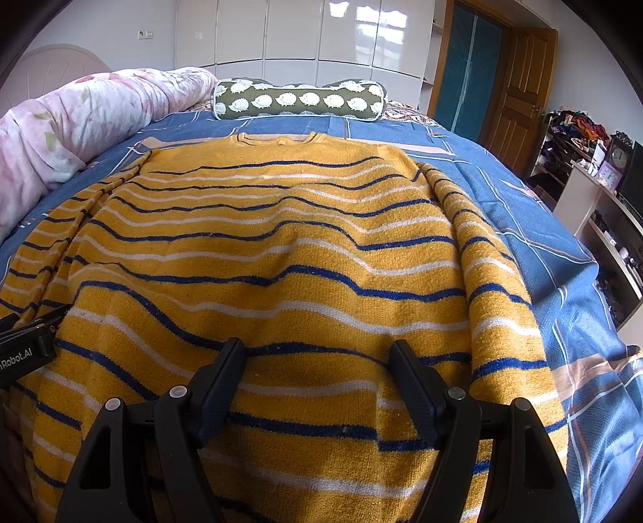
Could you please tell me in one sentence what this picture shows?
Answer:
A striped long-sleeved top is spread out on a bed, with black gripper fingers reaching in from the bottom of the view.
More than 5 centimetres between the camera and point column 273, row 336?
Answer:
Yes.
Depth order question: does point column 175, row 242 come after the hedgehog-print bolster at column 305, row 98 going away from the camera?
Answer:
No.
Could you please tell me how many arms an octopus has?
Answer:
Eight arms
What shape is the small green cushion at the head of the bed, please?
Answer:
A long cylinder
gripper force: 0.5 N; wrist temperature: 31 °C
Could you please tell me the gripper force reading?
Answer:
The gripper force reading is 0.5 N.
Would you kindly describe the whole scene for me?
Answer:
A mustard-yellow garment with navy and pale stripes lies on a blue patterned bed cover in a bedroom. Behind it are a green printed cushion, a pale pink floral bolster or bedding roll and glossy white panels. On the right there is a brown wooden door standing open and a cluttered shelf unit.
